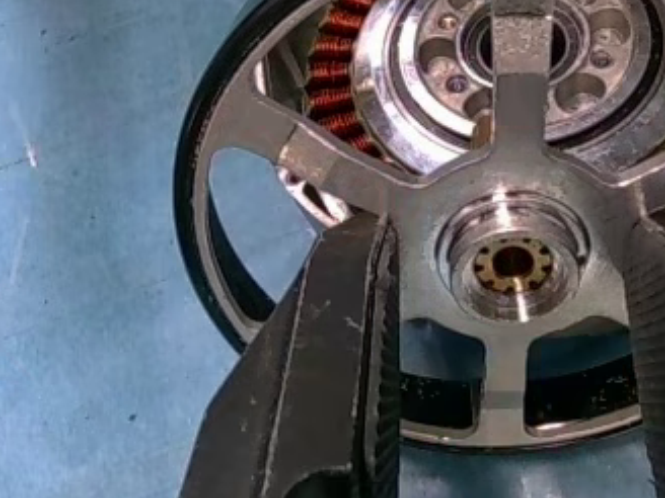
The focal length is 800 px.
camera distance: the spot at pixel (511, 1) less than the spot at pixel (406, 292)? Yes
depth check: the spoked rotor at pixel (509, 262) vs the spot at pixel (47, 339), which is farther spot at pixel (47, 339)
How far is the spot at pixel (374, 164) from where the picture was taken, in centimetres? 9.8
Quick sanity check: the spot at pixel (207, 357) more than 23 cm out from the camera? No
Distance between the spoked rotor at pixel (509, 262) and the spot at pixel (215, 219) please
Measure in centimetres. 4.0
